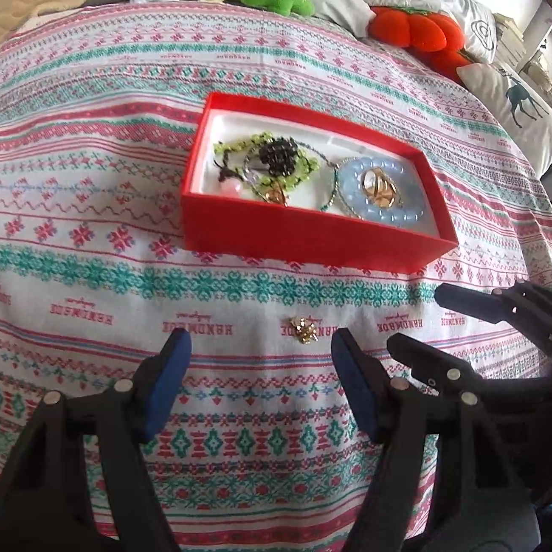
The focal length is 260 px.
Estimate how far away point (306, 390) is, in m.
0.138
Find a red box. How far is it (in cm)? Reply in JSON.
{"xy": [217, 223], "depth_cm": 12.9}
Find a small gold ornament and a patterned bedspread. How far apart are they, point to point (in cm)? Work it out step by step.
Small gold ornament: pixel (304, 328), depth ≈ 15.4 cm
Patterned bedspread: pixel (63, 274), depth ≈ 12.3 cm
Offset in the image plane ≈ 14.6 cm
Depth offset = 15.4 - 12.3 = 3.1 cm
Distance = √(offset in the image plane² + depth offset²) = √(14.6² + 3.1²) = 14.9 cm
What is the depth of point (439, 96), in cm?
30.6
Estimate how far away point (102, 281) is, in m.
0.131
